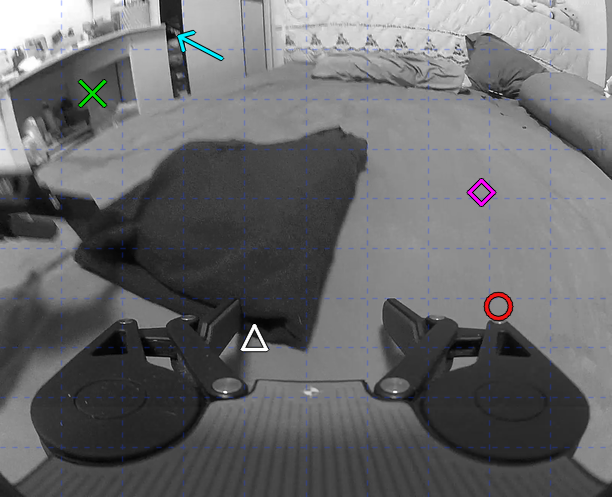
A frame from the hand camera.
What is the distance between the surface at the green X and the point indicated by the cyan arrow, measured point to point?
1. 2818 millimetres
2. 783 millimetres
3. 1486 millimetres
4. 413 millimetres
4
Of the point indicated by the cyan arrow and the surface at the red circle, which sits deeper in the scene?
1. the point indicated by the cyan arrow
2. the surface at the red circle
1
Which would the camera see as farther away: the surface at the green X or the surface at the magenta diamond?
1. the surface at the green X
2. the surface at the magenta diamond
1
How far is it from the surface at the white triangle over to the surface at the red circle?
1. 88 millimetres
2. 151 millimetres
2
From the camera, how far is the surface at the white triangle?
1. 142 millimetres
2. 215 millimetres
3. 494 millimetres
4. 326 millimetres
1
